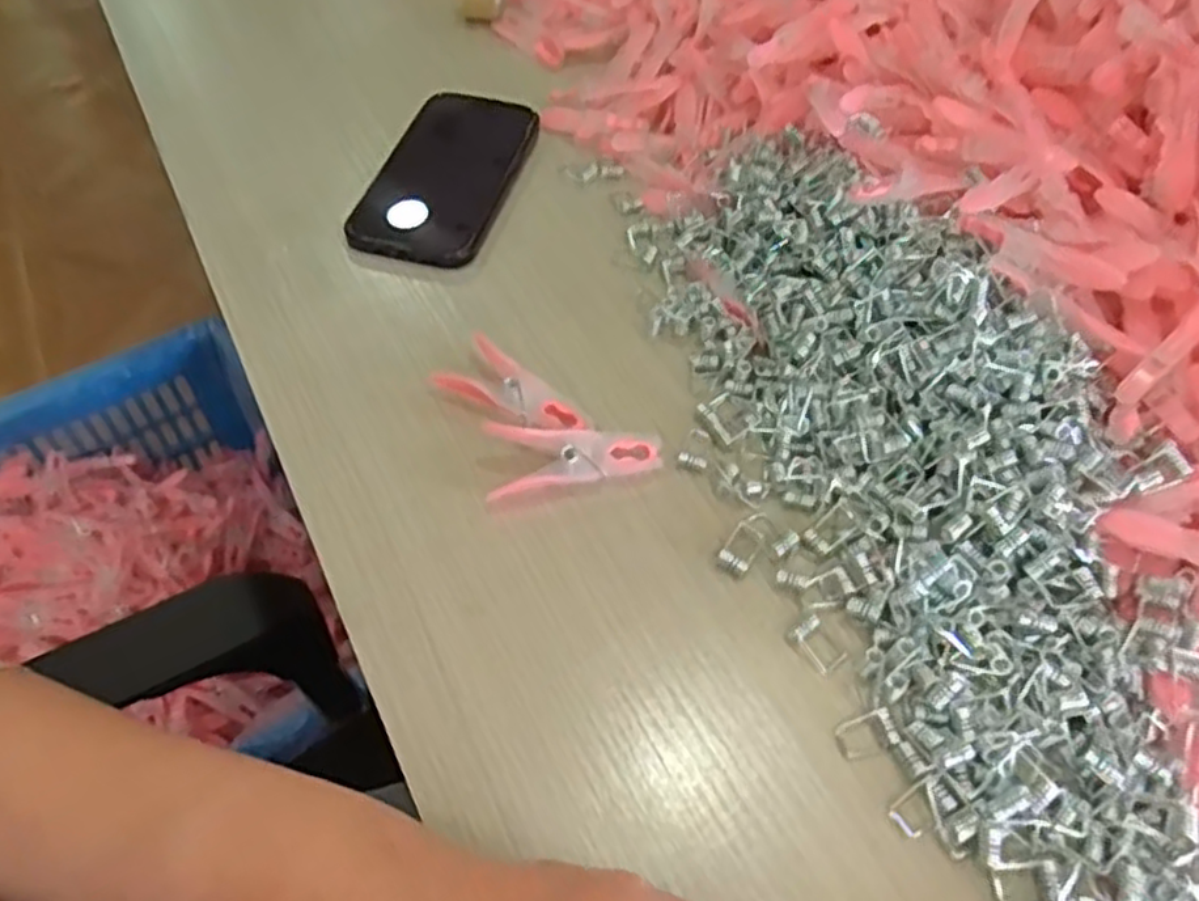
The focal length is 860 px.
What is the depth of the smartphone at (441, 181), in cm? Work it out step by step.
Edges: (487, 97), (400, 261)
Actual size across the view ≈ 11.1 cm
Size in the image = sqrt((487 - 400)^2 + (261 - 97)^2) = 186 px
Depth = focal length * actual size / size in the image = 860 * 11.1 / 186 = 51.3 cm
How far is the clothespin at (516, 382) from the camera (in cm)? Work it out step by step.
Edges: (473, 338), (590, 427)
Actual size across the view ≈ 7.0 cm
Size in the image = sqrt((590 - 473)^2 + (427 - 338)^2) = 147 px
Depth = focal length * actual size / size in the image = 860 * 7.0 / 147 = 41.0 cm
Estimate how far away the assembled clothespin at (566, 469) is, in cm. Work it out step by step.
Edges: (484, 425), (663, 462)
Actual size across the view ≈ 8.2 cm
Size in the image = sqrt((663 - 484)^2 + (462 - 425)^2) = 183 px
Depth = focal length * actual size / size in the image = 860 * 8.2 / 183 = 38.5 cm
